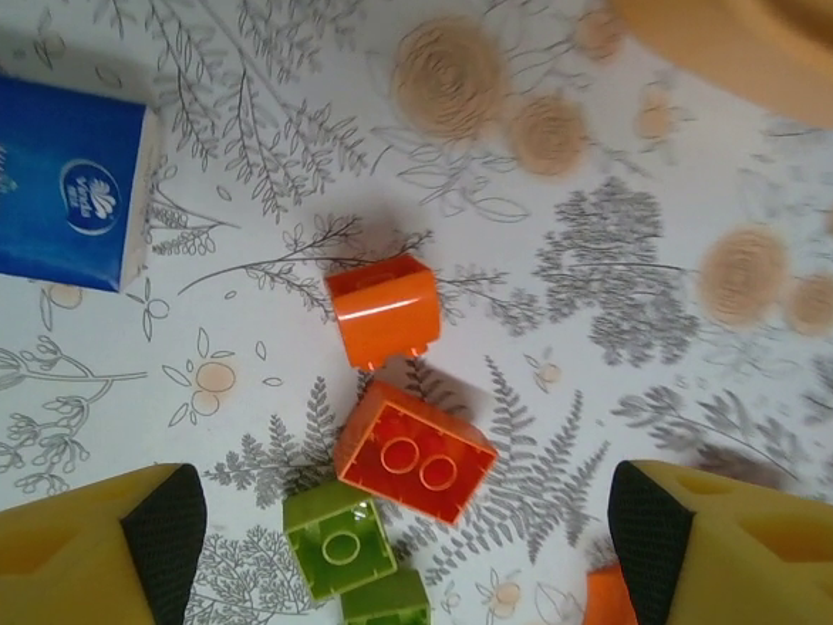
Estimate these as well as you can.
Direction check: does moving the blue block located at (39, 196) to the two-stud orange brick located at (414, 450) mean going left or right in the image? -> right
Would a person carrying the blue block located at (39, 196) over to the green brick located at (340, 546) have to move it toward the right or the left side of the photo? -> right
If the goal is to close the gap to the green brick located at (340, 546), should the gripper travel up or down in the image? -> down
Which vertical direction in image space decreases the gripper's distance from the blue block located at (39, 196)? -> up
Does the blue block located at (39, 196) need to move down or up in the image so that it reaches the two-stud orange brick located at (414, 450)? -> down
